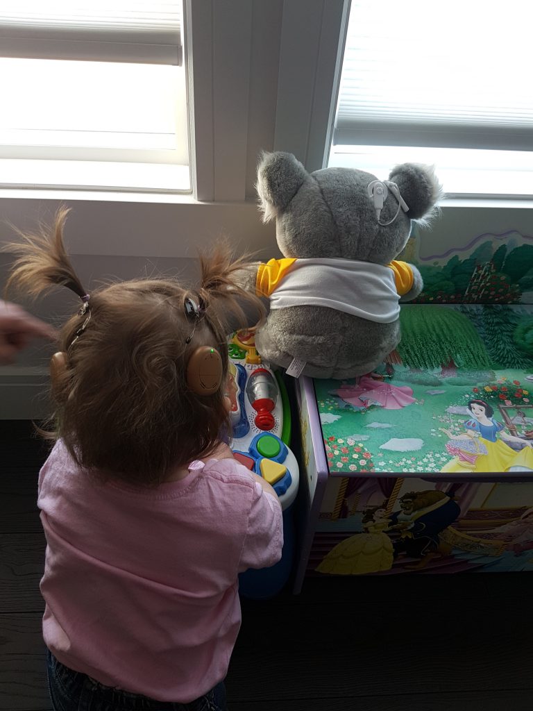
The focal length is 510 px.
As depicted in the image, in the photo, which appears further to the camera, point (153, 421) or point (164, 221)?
point (164, 221)

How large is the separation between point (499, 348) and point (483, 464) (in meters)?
0.27

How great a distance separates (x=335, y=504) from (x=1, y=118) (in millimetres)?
836

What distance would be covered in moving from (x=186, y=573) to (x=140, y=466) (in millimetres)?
140

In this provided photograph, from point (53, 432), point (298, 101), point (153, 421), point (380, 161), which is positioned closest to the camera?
point (153, 421)

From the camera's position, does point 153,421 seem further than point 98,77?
No

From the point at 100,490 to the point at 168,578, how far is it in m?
0.12

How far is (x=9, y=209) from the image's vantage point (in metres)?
0.84

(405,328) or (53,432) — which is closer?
(53,432)

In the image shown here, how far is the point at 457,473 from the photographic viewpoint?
73cm

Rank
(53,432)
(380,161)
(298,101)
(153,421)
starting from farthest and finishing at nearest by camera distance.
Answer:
(380,161)
(298,101)
(53,432)
(153,421)

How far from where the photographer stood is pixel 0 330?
24.8 inches

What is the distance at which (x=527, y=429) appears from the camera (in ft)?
2.62

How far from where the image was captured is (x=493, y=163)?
3.15ft

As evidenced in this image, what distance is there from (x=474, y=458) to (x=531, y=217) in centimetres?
48

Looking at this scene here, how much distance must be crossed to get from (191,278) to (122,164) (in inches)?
9.2

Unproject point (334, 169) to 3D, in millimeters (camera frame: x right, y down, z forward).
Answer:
(102, -281, 768)

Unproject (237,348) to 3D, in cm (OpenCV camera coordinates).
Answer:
(-5, -1, 94)

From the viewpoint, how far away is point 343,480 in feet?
2.43

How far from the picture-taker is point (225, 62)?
71 cm

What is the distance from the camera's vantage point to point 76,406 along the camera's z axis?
48 cm

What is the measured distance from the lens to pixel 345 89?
2.64 feet

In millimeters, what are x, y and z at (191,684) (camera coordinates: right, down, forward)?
(-85, 374, 578)
